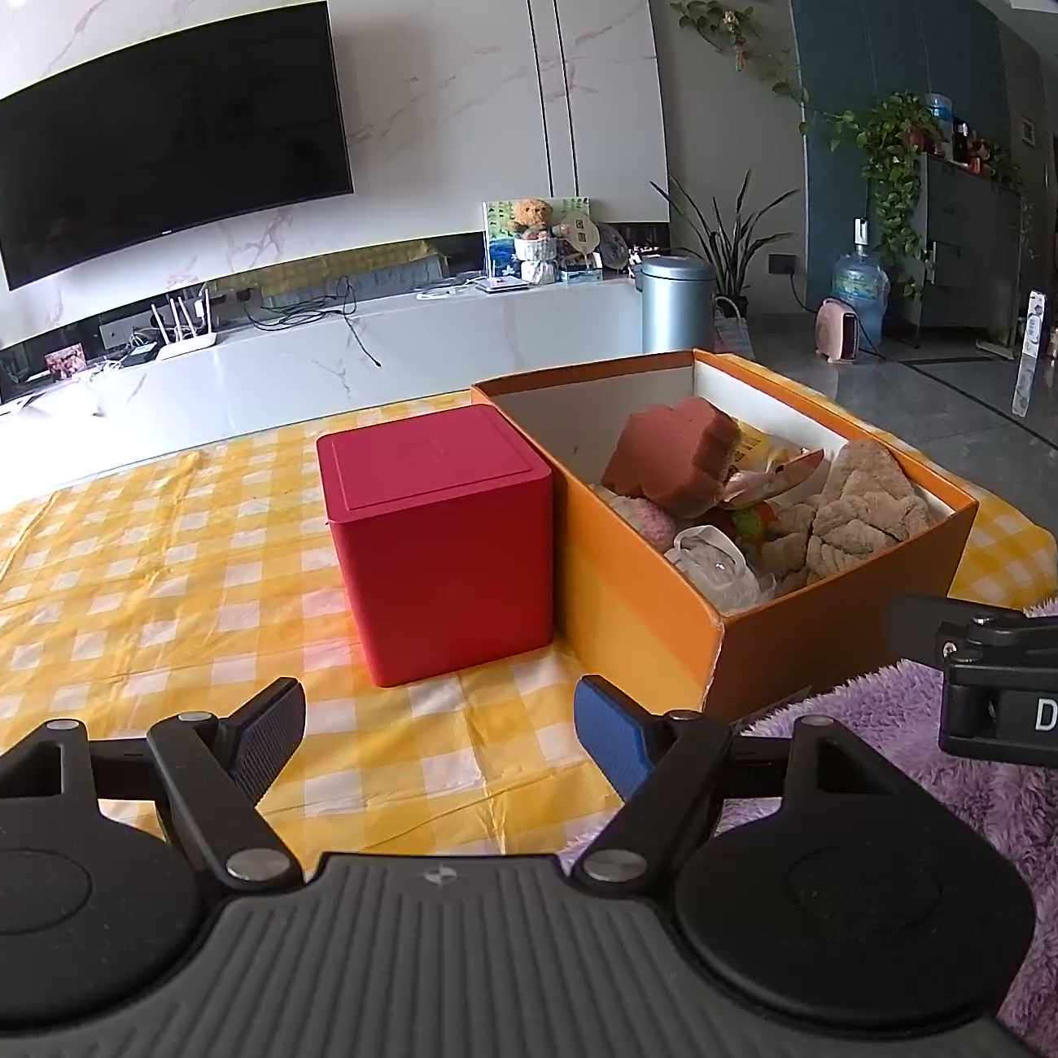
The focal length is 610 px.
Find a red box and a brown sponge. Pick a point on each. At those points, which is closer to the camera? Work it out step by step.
Red box: pixel (438, 504), depth ≈ 30.3 cm
Brown sponge: pixel (673, 453), depth ≈ 37.0 cm
Compare the depths: 30.3 < 37.0
Closer: red box
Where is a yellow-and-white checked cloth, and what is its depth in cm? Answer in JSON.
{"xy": [126, 601], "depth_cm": 46.1}
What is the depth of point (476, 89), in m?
1.621
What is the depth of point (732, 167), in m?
1.900
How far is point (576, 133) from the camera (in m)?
1.758
